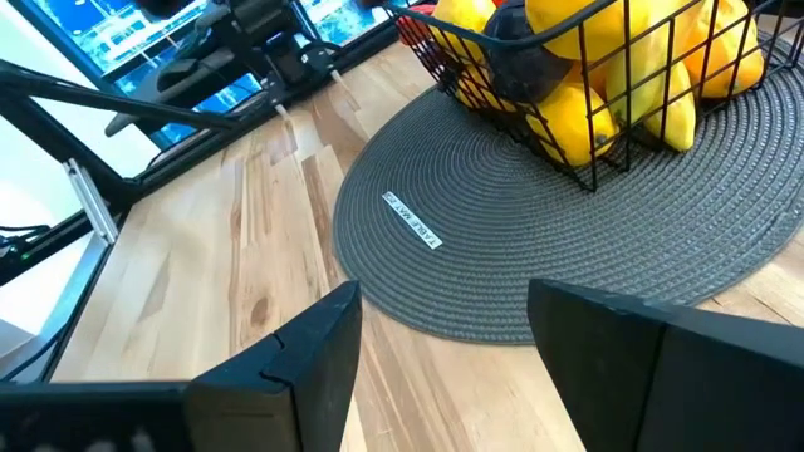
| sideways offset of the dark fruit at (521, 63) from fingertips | 2.1in to the right |
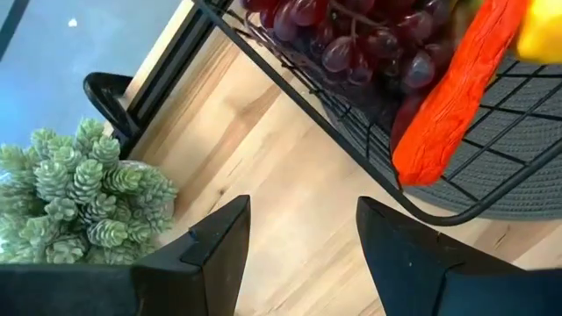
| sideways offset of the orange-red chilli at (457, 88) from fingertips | 3.5in to the right |
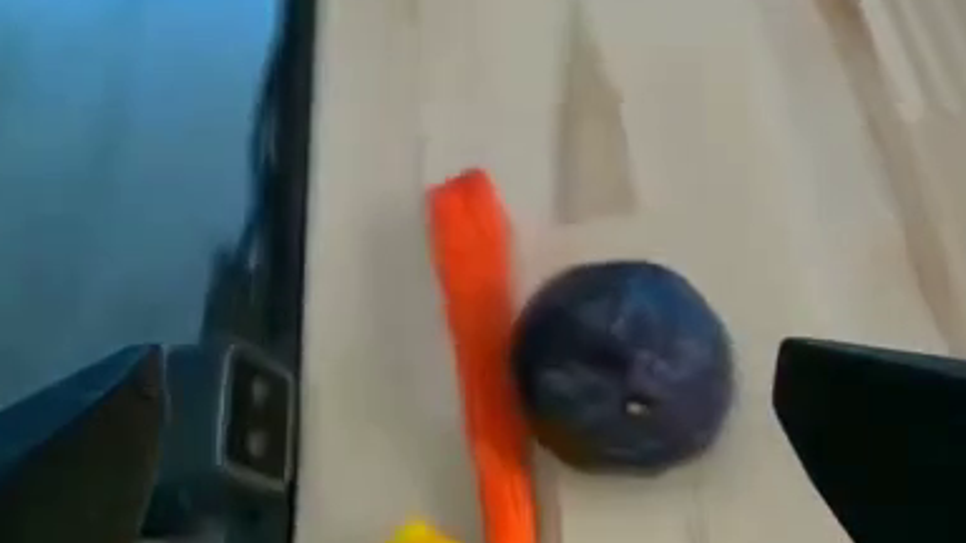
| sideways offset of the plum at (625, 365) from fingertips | 2.0in to the right |
